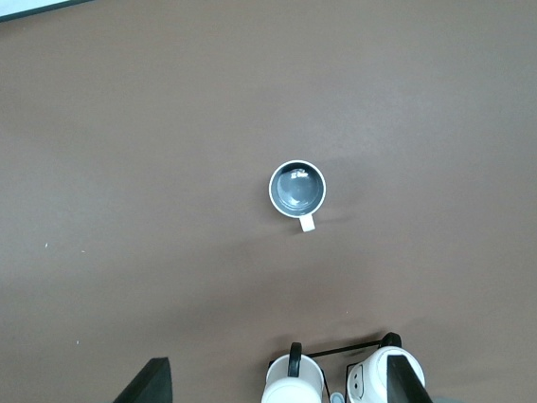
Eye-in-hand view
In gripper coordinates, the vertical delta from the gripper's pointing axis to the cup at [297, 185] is 3.1 in up.
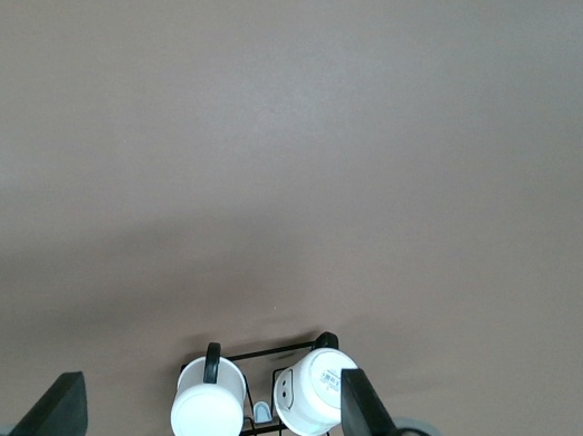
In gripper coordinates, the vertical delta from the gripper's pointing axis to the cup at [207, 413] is 8.2 in down.
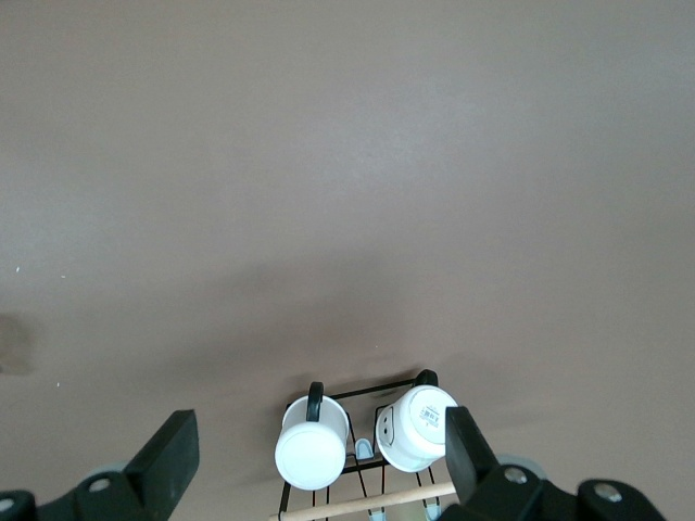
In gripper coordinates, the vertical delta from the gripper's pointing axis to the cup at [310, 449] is 8.2 in down.
